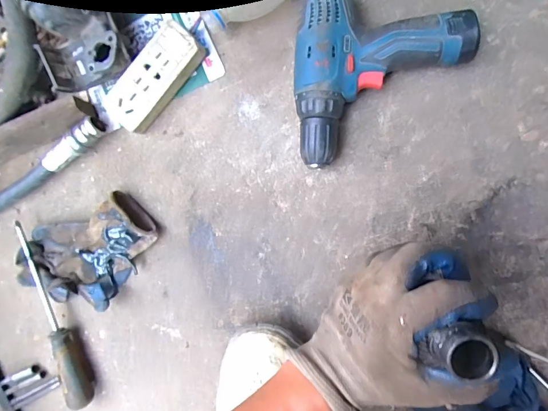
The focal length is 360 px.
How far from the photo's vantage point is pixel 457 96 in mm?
400

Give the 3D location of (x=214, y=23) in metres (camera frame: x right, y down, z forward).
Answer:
(-0.067, -0.203, 0.407)

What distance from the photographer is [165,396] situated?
47.9cm

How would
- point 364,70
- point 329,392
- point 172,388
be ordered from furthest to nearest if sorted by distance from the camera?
point 172,388 > point 364,70 > point 329,392

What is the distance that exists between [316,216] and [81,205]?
12.05 inches

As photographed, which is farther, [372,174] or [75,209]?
[75,209]

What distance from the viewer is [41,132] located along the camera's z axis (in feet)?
1.442

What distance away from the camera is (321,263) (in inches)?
17.13

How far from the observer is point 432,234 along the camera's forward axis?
41.4 cm

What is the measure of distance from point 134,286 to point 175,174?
154mm

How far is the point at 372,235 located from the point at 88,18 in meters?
0.401

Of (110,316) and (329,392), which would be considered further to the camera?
(110,316)

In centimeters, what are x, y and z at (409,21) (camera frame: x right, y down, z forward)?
(13.6, -18.5, 36.5)

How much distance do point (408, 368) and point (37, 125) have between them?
46.2cm

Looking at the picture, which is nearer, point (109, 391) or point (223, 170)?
point (223, 170)

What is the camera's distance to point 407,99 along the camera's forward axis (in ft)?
1.340

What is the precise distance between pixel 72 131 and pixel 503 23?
0.502 metres

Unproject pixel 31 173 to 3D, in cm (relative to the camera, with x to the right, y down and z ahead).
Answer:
(-30.8, -4.1, 46.1)

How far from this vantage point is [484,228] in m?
0.406

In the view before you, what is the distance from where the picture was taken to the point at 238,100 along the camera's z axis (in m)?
0.435

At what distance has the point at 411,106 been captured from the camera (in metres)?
0.408

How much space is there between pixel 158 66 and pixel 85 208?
20.8cm

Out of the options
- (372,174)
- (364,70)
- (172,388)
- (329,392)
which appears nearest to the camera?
(329,392)
